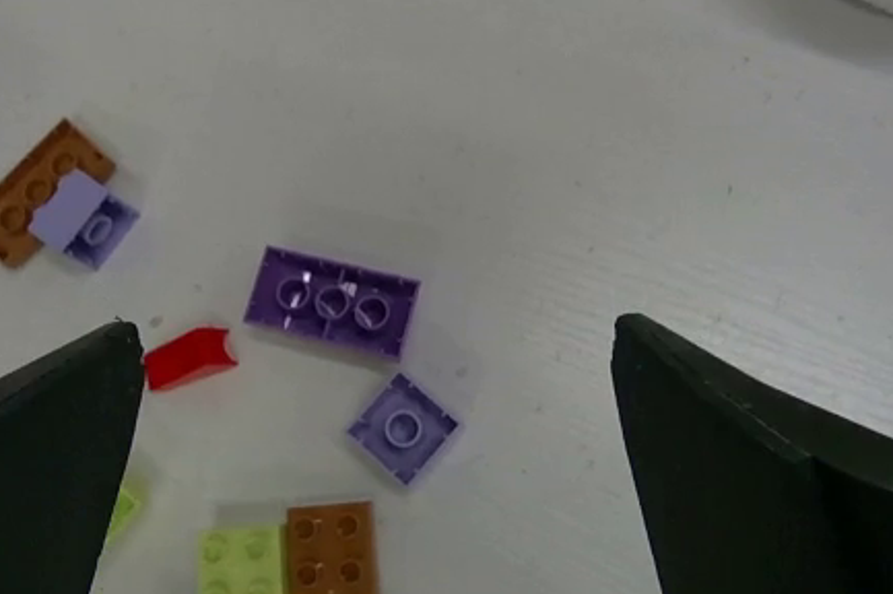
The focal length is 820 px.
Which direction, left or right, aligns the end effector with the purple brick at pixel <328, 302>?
left

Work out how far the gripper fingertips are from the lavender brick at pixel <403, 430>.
162 mm

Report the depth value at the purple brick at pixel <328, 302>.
322 mm

